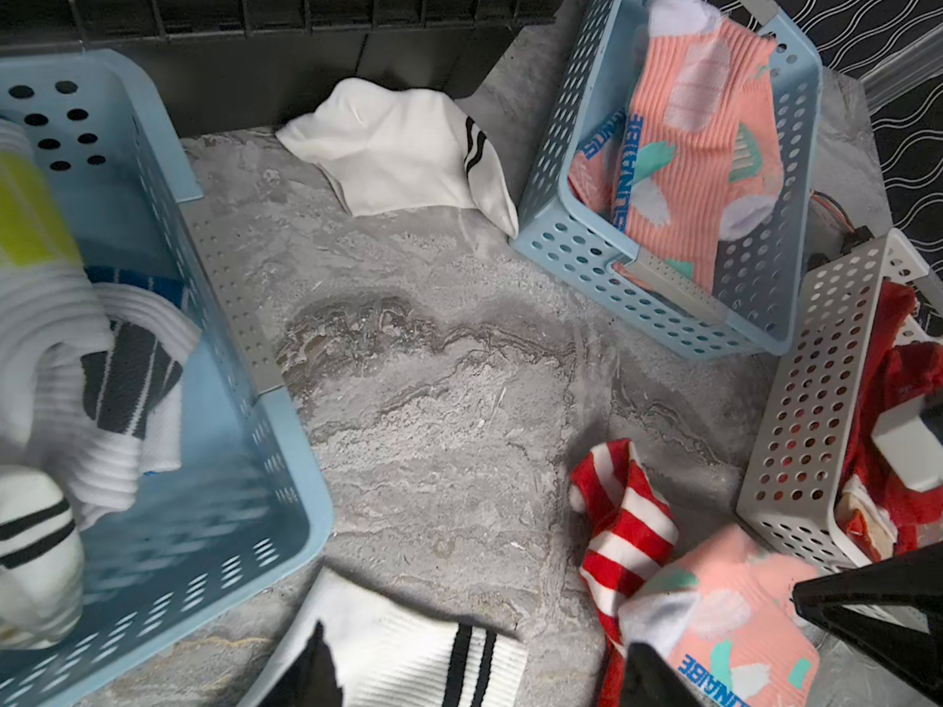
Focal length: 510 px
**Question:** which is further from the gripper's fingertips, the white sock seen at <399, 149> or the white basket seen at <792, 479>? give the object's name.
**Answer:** The white basket

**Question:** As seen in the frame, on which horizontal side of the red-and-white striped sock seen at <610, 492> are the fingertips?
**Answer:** Left

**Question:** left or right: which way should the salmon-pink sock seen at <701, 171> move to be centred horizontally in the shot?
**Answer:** Left

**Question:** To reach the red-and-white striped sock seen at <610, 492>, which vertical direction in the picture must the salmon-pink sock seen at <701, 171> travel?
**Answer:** Down

